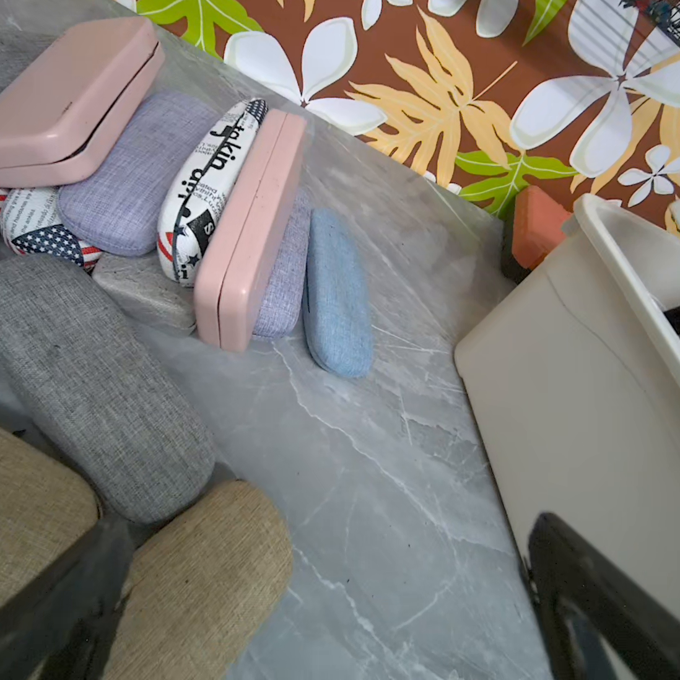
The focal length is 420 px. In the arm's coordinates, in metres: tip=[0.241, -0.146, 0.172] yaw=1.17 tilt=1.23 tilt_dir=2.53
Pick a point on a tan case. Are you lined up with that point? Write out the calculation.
Tan case: at (205, 555)
Going straight down, the gripper lands at: (181, 608)
Error right in the image: about 0.007 m
Error up in the image: about 0.020 m
Image right, in the arm's axes = (cos(yaw), sin(yaw)) = (cos(1.17), sin(1.17)) = (0.390, 0.921)
Image up, in the arm's axes = (-sin(yaw), cos(yaw)) = (-0.921, 0.390)
Move = error right * image right + error up * image up = 0.007 * (0.390, 0.921) + 0.020 * (-0.921, 0.390) = (-0.016, 0.014) m
Target = tip + move = (0.241, -0.146) + (-0.016, 0.014) = (0.225, -0.132) m
Distance to move = sqrt((-0.016)^2 + 0.014^2) = 0.021 m
Lined up (within 0.02 m)? 0.021 >= 0.02, so no
